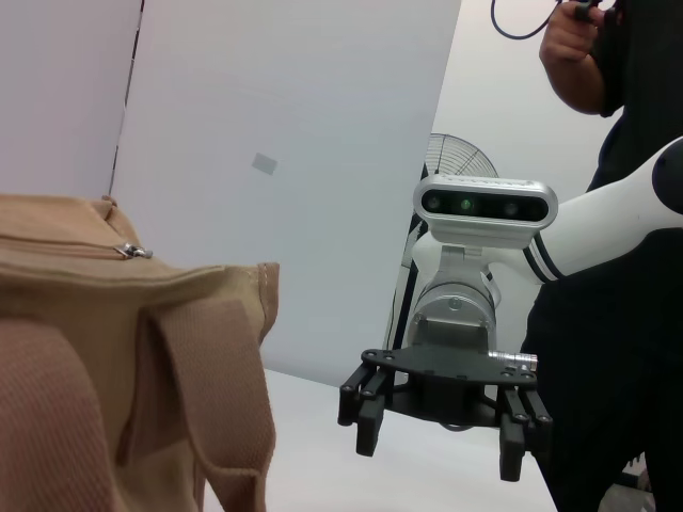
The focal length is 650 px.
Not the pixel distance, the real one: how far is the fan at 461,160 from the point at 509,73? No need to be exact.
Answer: 35 cm
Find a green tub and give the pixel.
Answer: I can't spot any green tub.
